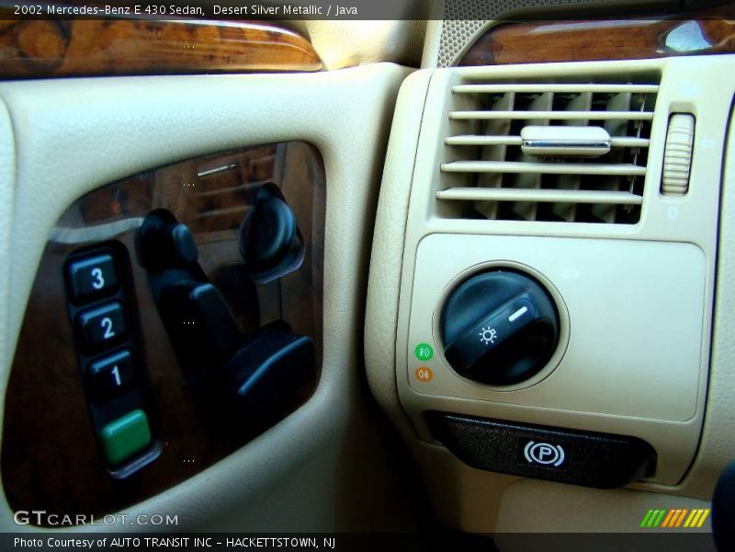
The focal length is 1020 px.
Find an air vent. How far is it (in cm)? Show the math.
Position in the image: (547, 153)
Endpoints: (444, 160), (648, 143)
Apparent size = sqrt((648 - 444)**2 + (160 - 143)**2) = 205 px
True size ~ 8.0 cm
Distance from the camera = focal length * true size / apparent size = 1020 * 8.0 / 205 = 39.8 cm
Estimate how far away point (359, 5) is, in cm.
43.0
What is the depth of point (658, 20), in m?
0.406
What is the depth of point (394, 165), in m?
0.412
